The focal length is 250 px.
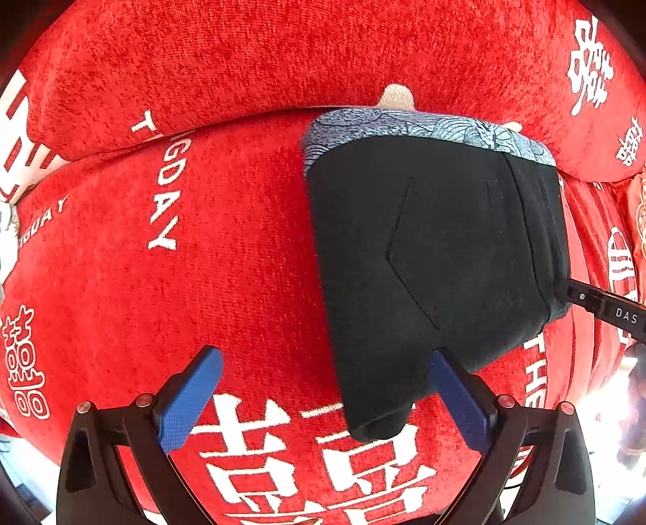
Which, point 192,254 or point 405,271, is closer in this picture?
point 405,271

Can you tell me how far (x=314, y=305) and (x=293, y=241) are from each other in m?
0.056

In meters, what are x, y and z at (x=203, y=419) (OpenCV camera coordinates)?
(-0.101, 0.121, 0.166)

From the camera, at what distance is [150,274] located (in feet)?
0.631

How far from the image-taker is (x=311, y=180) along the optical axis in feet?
0.531

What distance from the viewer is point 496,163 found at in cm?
15.3

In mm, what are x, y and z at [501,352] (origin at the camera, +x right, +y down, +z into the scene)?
(122, 53, 134)

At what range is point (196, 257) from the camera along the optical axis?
19.8 cm

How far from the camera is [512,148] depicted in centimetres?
15.4

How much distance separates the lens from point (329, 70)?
17.0 centimetres

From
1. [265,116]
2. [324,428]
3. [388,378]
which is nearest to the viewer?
[388,378]

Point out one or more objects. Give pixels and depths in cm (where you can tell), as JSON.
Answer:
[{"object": "red sofa cover", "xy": [202, 263], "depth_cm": 19.6}, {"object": "back cushion", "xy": [243, 61]}, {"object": "black pants", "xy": [436, 258], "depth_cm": 14.1}]

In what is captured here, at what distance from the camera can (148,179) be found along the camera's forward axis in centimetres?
21.6

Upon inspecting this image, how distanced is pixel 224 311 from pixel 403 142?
7.22 inches

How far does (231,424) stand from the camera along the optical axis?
6.58 inches

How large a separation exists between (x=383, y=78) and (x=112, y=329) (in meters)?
0.365

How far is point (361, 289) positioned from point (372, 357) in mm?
37

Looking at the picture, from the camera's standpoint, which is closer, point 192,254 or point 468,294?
point 468,294
